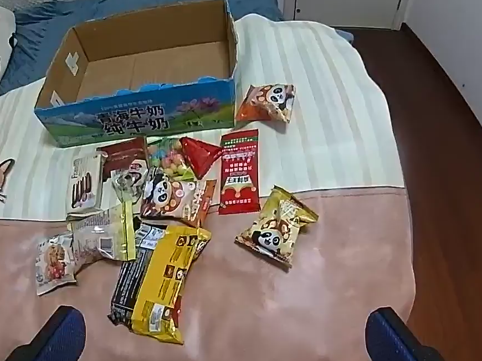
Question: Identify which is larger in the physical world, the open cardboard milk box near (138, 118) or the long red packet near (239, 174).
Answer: the open cardboard milk box

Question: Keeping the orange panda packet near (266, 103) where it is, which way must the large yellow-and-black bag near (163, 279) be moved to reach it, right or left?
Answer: right

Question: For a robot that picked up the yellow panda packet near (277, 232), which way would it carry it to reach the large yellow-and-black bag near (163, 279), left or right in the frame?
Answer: left

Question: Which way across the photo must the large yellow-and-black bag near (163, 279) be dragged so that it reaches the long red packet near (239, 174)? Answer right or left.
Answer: right

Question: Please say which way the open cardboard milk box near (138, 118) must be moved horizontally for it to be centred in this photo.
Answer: right

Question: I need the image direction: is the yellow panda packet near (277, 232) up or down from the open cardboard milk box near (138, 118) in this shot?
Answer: down

